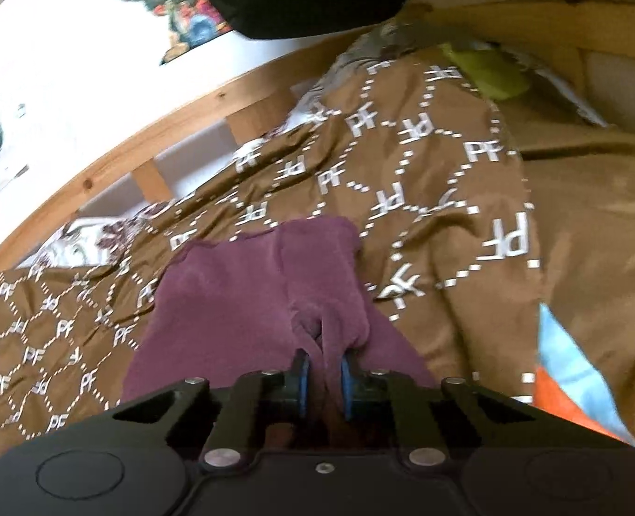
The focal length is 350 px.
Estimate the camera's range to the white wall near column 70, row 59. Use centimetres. 45.2 centimetres
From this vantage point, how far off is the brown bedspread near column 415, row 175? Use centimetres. 28.4 centimetres
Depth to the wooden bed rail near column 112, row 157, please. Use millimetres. 514 millimetres
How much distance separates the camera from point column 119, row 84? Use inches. 20.0 inches
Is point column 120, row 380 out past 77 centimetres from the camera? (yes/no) no
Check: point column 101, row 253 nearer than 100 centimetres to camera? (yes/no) yes
